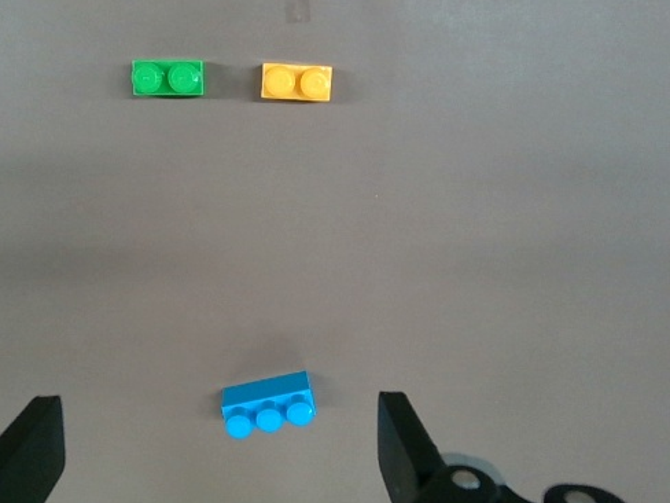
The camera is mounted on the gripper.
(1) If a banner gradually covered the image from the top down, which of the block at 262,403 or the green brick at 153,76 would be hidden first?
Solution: The green brick.
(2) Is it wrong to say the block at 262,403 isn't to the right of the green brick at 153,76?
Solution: Yes.
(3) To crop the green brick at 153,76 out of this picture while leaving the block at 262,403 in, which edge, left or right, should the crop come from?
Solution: Left.
